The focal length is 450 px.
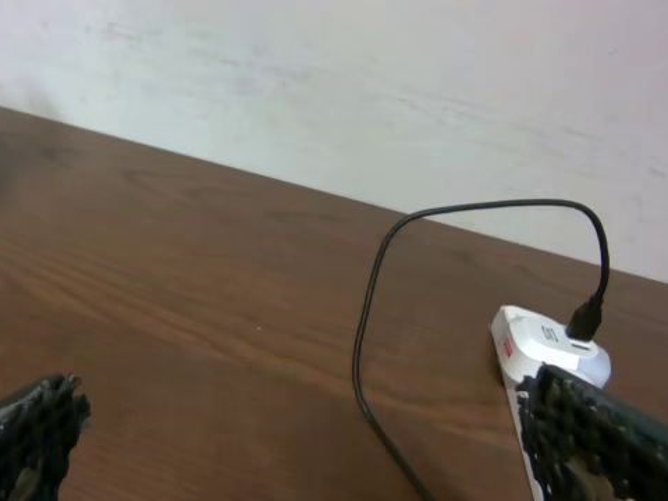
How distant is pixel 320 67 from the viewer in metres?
0.549

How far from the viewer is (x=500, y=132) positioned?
55.9 cm

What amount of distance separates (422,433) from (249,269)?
0.211 metres

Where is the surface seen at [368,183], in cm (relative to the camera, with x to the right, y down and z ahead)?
(4.4, -9.0, 61.1)

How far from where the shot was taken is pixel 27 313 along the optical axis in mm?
319

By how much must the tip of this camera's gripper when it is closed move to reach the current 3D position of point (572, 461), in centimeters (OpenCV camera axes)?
(5.1, 0.3, -1.2)

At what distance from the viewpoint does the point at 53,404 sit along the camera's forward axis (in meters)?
0.078

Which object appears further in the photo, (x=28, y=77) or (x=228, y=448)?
(x=28, y=77)

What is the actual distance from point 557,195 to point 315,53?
1.136 ft

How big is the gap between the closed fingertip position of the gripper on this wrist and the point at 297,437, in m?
0.206

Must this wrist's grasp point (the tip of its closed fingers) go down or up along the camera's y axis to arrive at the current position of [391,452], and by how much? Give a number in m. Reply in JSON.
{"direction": "down", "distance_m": 0.093}

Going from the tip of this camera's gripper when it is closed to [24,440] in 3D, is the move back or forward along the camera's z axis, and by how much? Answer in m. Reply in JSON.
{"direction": "back", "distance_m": 0.026}

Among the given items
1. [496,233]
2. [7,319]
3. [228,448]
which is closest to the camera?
[228,448]

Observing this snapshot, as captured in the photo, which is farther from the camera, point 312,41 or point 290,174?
point 290,174

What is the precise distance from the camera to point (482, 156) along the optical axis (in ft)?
1.887

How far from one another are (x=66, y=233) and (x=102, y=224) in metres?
0.036

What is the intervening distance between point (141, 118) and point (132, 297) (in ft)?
1.152

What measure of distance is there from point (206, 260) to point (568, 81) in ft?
1.452

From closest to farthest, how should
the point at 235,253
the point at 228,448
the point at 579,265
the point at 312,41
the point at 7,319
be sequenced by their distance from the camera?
the point at 228,448
the point at 7,319
the point at 235,253
the point at 312,41
the point at 579,265

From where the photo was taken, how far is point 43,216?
433 millimetres

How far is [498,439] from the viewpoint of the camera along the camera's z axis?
316 millimetres

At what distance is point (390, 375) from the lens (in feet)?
1.141

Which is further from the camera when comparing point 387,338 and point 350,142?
point 350,142

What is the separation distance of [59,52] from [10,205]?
26.8 centimetres

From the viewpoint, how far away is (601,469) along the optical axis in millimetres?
76

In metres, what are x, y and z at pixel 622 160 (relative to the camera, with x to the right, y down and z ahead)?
(0.336, -0.105, 0.557)

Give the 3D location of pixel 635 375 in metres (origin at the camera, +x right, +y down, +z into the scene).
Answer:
(0.264, 0.110, 0.423)
